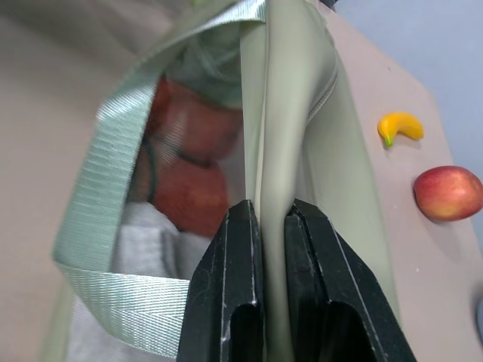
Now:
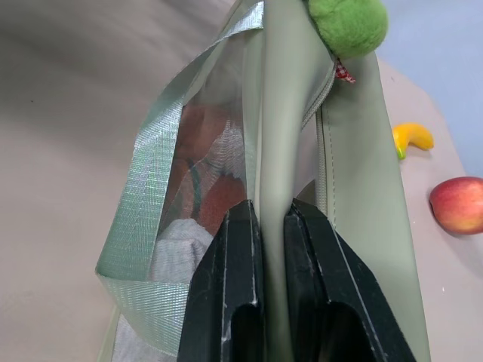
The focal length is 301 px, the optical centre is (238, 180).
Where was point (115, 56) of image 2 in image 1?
[108, 34]
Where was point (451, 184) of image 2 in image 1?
[434, 172]
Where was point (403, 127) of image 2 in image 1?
[393, 116]
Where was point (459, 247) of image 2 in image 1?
[438, 233]
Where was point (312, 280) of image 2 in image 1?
on the gripper
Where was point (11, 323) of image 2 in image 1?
out of view
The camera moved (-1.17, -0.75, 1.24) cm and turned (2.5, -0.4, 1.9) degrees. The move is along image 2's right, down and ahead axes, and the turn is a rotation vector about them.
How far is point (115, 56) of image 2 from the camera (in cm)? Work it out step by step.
Match in image 1: (108, 34)
Lens distortion: small
Corrected for the turn = (108, 34) rotated by (-2.5, 0.4, -1.9) degrees = (109, 55)
Disparity in x = 109 - 115 = -6 px, too small to triangulate
Depth ≈ 27.8 cm
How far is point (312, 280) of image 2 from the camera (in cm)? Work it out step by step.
Match in image 1: it moves with the camera, so can't triangulate
Depth ≈ 6.4 cm
